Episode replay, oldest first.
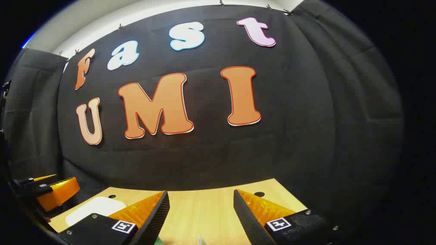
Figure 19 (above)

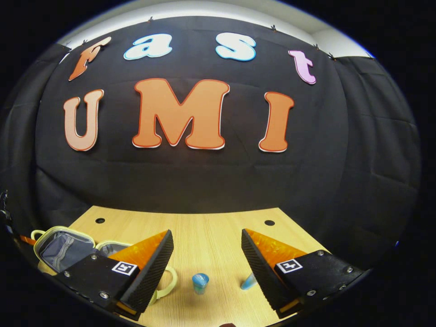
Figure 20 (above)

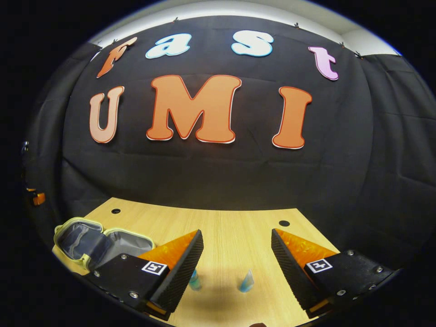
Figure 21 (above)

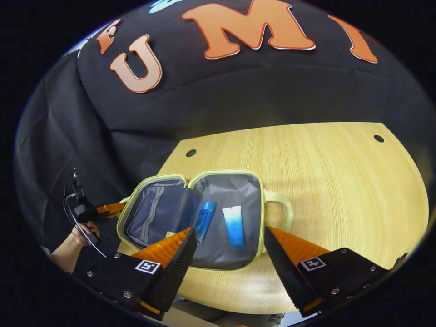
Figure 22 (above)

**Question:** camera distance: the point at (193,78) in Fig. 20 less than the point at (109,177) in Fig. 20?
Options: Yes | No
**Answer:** Yes

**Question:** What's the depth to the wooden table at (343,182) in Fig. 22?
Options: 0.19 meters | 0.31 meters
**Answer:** 0.31 meters

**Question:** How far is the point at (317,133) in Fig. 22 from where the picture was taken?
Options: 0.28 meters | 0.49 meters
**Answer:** 0.49 meters

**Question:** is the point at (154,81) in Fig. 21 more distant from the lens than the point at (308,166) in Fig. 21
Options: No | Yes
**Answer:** No

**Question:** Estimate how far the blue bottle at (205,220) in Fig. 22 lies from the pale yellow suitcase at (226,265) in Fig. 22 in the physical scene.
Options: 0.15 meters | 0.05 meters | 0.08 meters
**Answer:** 0.15 meters

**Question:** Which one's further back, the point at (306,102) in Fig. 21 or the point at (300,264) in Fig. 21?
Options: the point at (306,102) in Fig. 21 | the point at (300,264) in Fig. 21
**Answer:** the point at (306,102) in Fig. 21

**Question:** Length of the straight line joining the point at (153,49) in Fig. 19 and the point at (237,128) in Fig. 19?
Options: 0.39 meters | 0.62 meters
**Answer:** 0.62 meters

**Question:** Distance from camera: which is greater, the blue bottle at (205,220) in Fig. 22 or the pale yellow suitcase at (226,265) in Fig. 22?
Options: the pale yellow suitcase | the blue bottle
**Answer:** the blue bottle

